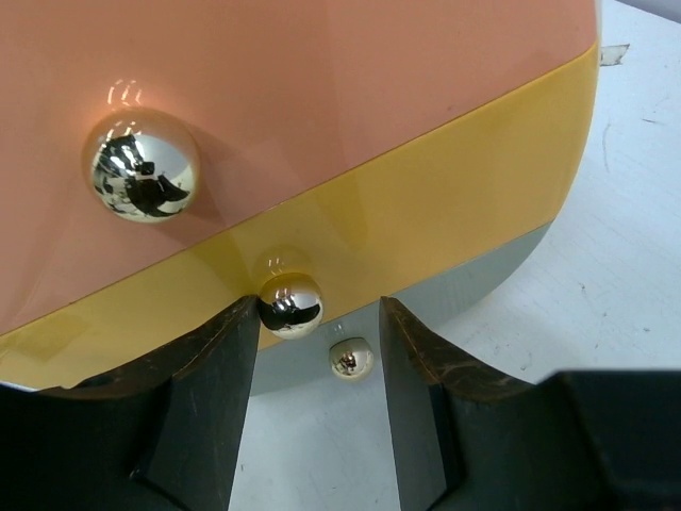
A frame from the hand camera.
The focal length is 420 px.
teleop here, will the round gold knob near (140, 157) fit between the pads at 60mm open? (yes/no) yes
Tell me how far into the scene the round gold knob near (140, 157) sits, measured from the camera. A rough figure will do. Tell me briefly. Around 103mm.
